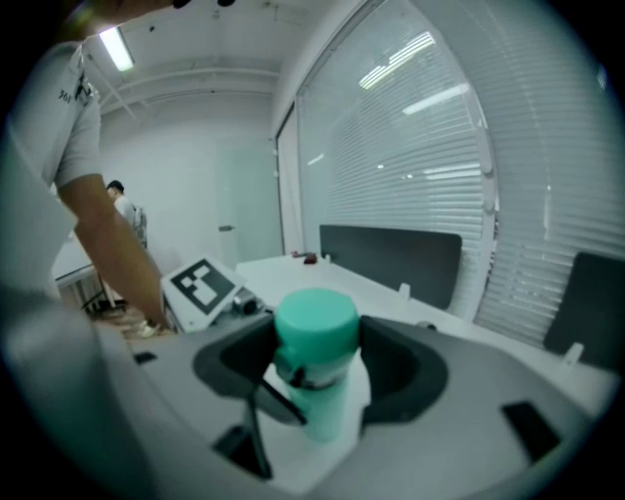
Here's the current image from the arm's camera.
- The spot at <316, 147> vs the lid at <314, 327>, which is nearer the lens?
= lid at <314, 327>
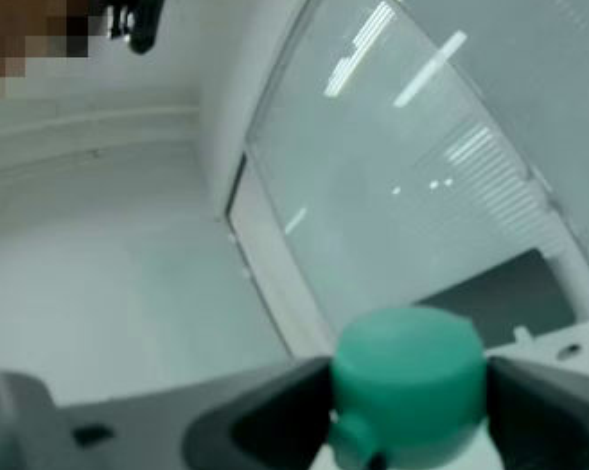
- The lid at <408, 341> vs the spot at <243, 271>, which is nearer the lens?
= lid at <408, 341>
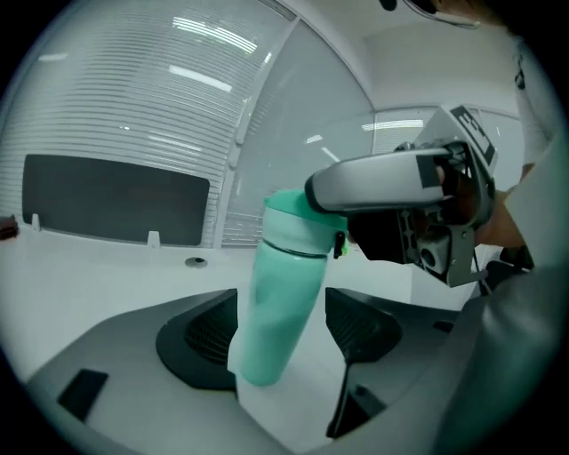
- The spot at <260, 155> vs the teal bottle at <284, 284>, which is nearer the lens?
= teal bottle at <284, 284>
